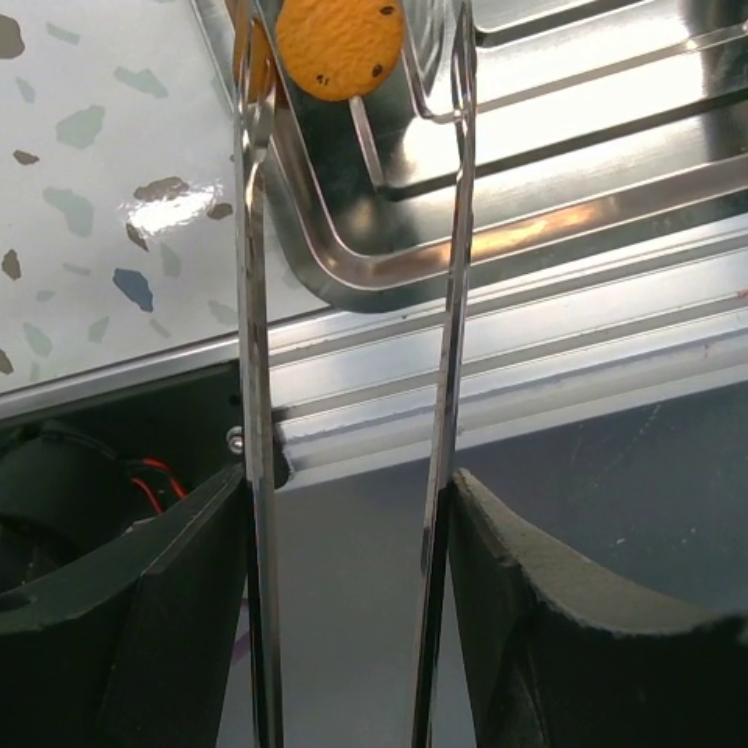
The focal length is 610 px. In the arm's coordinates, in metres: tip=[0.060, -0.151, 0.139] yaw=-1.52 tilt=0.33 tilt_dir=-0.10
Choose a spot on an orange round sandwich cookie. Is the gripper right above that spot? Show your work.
Orange round sandwich cookie: at (337, 45)
Where the gripper would land: (343, 296)
Gap right in the image ≈ -0.001 m
Gap up in the image ≈ 0.091 m
Image right, in the arm's axes = (cos(yaw), sin(yaw)) = (cos(-1.52), sin(-1.52)) = (0.051, -0.999)
Image up, in the arm's axes = (-sin(yaw), cos(yaw)) = (0.999, 0.051)
Move = gap right * image right + gap up * image up = -0.001 * (0.051, -0.999) + 0.091 * (0.999, 0.051) = (0.091, 0.006) m
New position = tip + move = (0.060, -0.151) + (0.091, 0.006) = (0.151, -0.145) m
Distance to move = sqrt(0.091^2 + 0.006^2) = 0.091 m
Lined up (within 0.02 m)? 0.091 >= 0.02, so no
